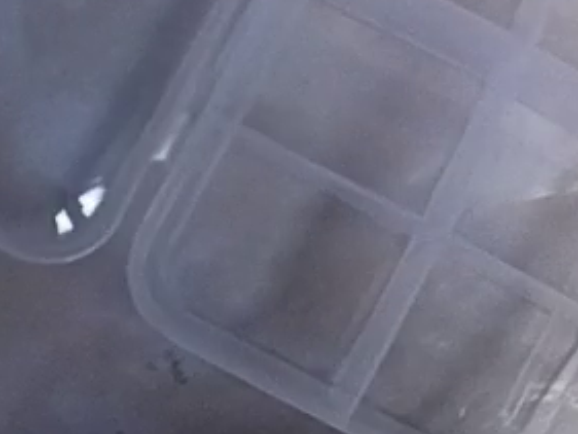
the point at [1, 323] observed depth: 10.4 centimetres
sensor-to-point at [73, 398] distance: 10.3 centimetres
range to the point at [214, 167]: 10.4 centimetres
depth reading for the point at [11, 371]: 10.3 centimetres
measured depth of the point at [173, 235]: 10.4 centimetres
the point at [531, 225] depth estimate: 10.4 centimetres
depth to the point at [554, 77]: 10.4 centimetres
